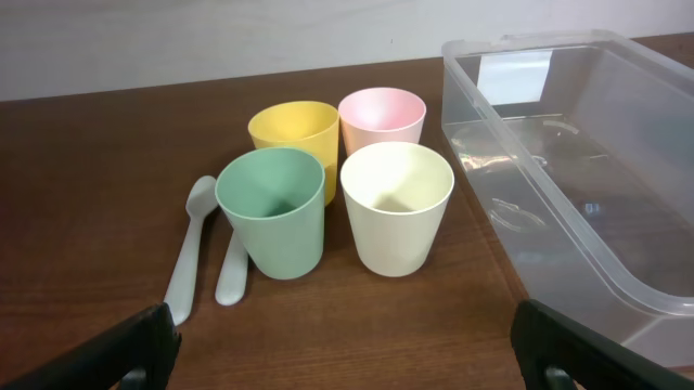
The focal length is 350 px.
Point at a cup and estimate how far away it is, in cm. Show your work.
Position in the image: (271, 183)
Opposite edges: (270, 148), (270, 276)
Span in pixels = 276 - 148 = 128 px
Actual span ≈ 9.4 cm
Depth = focal length * actual span / span in pixels = 350 * 9.4 / 128 = 25.7 cm
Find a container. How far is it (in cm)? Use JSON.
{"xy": [567, 117], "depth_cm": 42.7}
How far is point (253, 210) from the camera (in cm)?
27.9
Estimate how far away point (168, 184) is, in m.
0.381
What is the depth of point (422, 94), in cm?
49.7
